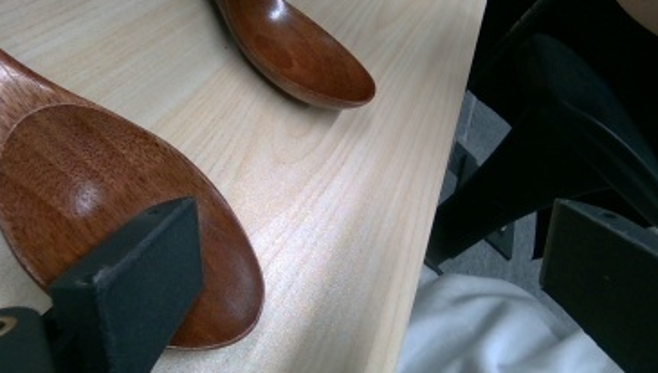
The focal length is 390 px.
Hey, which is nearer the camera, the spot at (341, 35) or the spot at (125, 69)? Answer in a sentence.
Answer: Of the two, the spot at (341, 35) and the spot at (125, 69), the one nearest the camera is the spot at (125, 69).
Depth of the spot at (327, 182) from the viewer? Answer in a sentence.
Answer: The picture puts the spot at (327, 182) at a depth of 144mm.
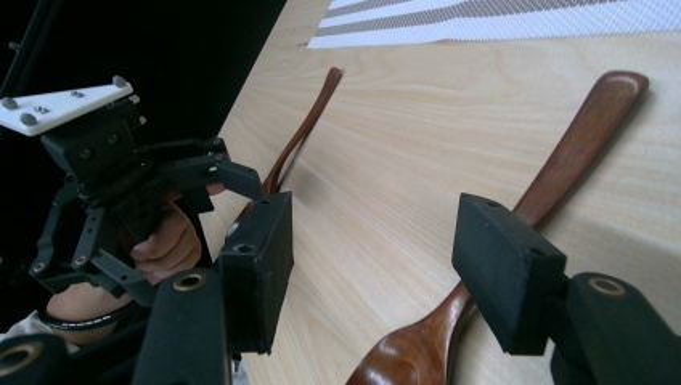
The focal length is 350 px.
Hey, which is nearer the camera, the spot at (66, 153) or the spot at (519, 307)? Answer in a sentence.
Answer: Of the two, the spot at (66, 153) and the spot at (519, 307), the one nearest the camera is the spot at (519, 307).
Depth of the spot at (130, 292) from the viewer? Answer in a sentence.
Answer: The picture puts the spot at (130, 292) at a depth of 178mm.
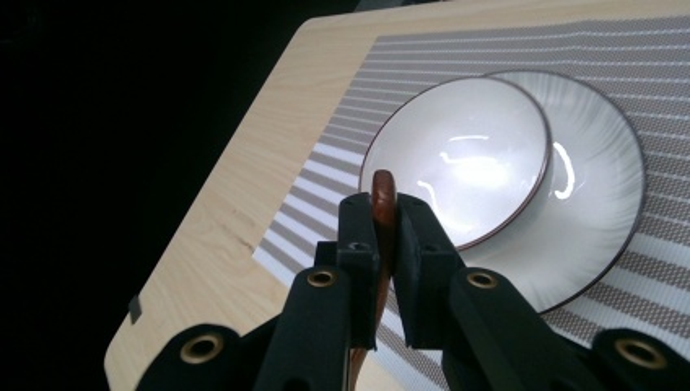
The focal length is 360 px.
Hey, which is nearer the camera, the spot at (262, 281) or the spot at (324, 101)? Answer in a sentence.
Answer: Of the two, the spot at (262, 281) and the spot at (324, 101), the one nearest the camera is the spot at (262, 281).
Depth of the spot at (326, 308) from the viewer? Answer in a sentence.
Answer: The picture puts the spot at (326, 308) at a depth of 61mm.
